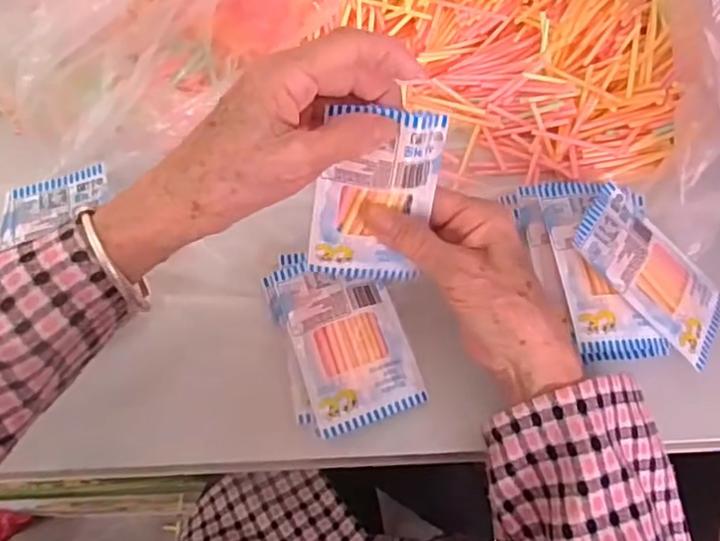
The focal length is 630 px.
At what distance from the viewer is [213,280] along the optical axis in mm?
411

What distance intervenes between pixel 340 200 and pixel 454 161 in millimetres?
133

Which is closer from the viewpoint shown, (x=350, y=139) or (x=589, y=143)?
(x=350, y=139)

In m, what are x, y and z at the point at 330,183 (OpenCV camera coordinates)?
(-0.016, -0.047, 0.333)

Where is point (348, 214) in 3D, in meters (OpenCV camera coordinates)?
(-0.006, -0.031, 0.341)

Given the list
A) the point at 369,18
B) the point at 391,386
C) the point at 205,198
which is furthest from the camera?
the point at 369,18

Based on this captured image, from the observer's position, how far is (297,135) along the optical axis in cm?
27.7

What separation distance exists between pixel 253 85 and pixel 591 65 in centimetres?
27.6

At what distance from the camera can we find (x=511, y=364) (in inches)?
12.90

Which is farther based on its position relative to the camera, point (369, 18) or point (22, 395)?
point (369, 18)

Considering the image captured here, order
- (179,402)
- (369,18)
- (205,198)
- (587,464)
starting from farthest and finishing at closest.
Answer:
(369,18) > (179,402) > (587,464) > (205,198)

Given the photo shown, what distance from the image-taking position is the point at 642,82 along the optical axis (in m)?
0.421

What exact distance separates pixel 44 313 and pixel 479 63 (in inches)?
13.27

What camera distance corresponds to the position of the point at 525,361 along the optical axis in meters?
0.321

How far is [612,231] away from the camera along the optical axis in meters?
0.370

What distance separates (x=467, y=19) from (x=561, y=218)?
0.176m

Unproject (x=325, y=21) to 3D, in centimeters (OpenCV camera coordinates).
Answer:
(-2.4, -17.1, 41.4)

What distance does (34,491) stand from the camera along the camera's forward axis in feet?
1.729

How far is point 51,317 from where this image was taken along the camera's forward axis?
10.83 inches

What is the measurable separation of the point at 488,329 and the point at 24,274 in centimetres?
21.3

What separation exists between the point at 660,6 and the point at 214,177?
33.9 centimetres

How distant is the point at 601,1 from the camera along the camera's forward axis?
1.392 feet

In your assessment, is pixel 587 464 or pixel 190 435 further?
pixel 190 435
